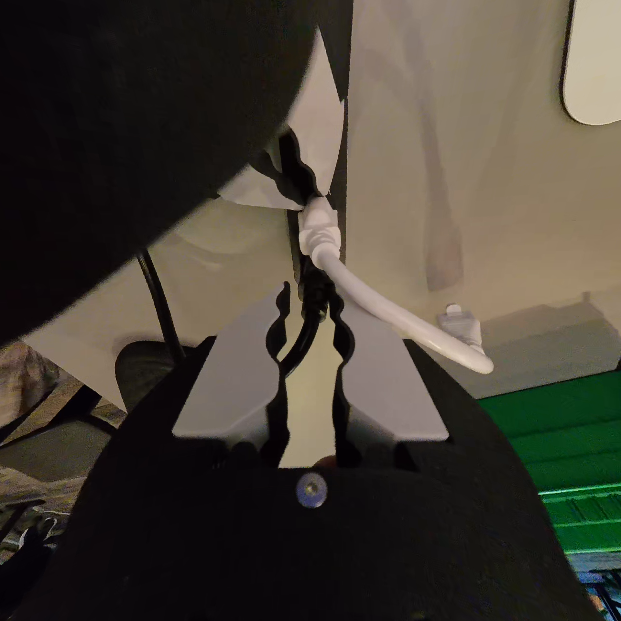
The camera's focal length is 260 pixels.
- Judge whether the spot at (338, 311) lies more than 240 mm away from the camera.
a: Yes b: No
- b
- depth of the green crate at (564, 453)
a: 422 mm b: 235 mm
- b
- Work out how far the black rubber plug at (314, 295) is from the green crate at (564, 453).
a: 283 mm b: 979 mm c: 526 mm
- a
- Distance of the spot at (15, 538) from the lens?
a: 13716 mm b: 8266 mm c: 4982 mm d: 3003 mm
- d
